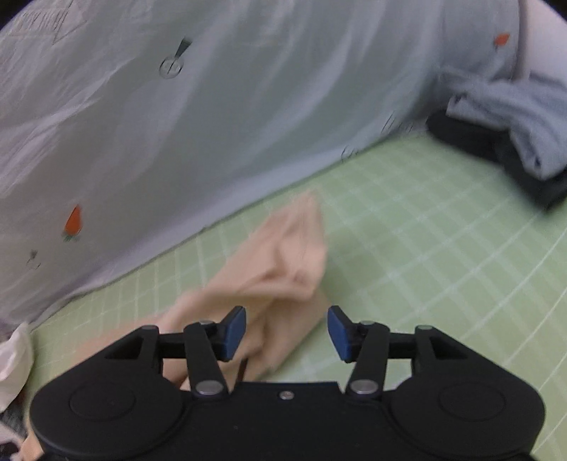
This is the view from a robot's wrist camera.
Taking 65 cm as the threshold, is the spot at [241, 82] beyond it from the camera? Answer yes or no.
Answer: No.
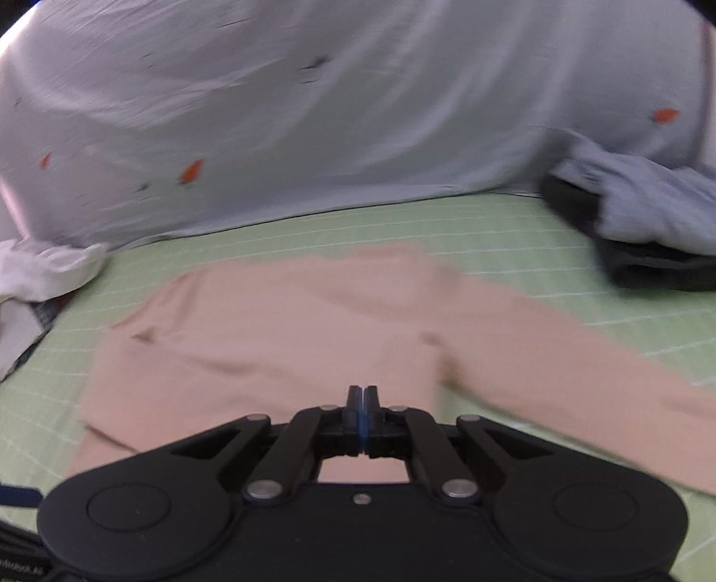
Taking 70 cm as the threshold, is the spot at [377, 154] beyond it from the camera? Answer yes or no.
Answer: No.
